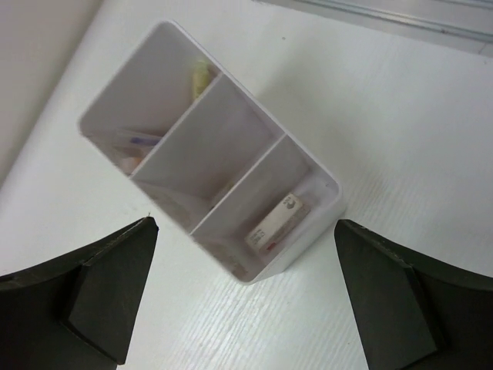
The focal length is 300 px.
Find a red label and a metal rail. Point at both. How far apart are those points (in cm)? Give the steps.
Red label: at (277, 223), depth ≈ 24.9 cm
Metal rail: at (385, 17), depth ≈ 29.5 cm
Gap in the image plane ≈ 22.6 cm
Depth gap = 29.5 - 24.9 = 4.6 cm
Distance = sqrt(gap in the image plane^2 + depth gap^2) = sqrt(22.6^2 + 4.6^2) = 23.1 cm
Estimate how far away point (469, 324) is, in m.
0.06
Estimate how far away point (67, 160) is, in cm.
39.1
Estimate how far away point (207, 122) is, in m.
0.21
